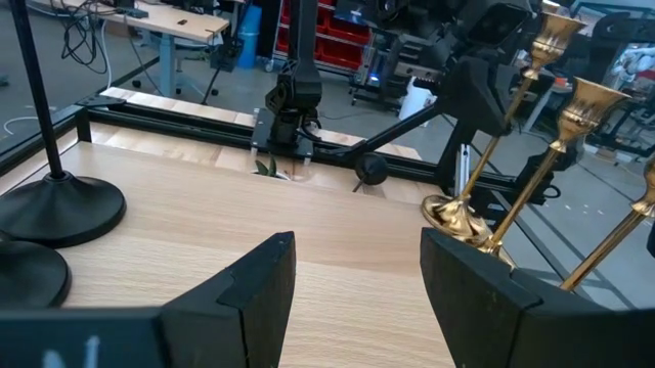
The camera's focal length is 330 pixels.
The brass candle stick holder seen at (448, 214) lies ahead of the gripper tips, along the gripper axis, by 20.6 centimeters.
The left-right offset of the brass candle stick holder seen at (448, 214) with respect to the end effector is 10.7 centimeters to the right.
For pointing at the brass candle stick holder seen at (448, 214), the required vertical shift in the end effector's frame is down.
